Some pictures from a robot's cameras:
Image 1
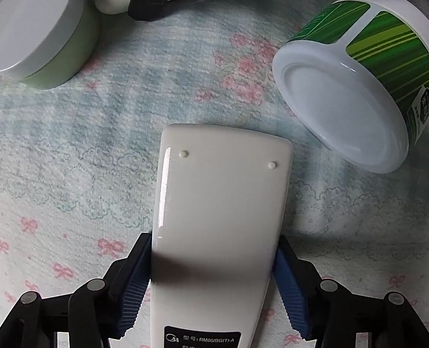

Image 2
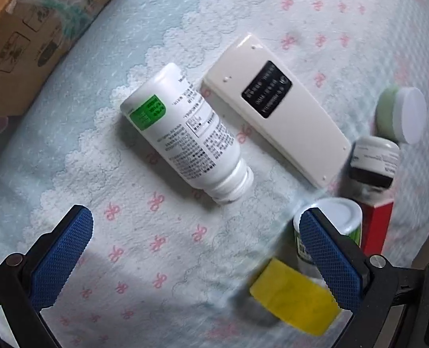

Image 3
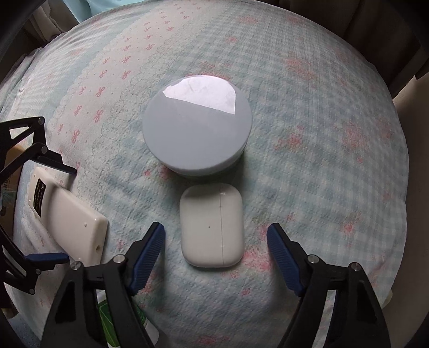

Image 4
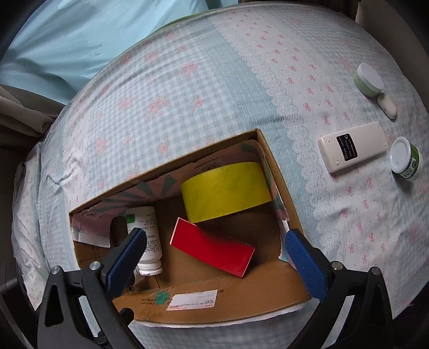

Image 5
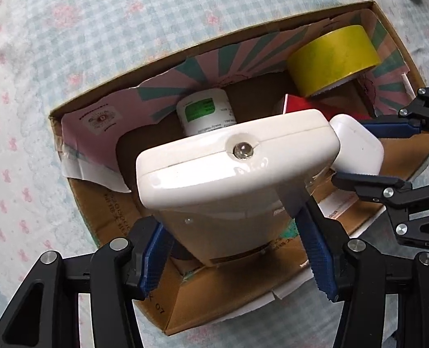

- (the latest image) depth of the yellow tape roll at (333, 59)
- 0.187 m
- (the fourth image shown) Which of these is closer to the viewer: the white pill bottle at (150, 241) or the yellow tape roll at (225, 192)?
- the yellow tape roll
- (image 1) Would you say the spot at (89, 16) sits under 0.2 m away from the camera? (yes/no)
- yes
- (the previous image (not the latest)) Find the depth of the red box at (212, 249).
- 0.190 m
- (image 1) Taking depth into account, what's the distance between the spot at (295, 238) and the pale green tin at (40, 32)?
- 0.165 m
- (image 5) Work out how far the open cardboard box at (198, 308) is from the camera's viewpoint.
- 0.163 m
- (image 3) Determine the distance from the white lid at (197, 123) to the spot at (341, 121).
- 0.160 m
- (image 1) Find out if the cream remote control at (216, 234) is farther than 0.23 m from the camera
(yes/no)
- no
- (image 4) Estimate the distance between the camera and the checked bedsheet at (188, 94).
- 0.276 m
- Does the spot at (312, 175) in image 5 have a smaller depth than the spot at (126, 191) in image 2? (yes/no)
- yes
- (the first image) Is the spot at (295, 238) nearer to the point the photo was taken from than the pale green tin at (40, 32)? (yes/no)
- no
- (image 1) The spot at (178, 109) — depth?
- 0.114 m
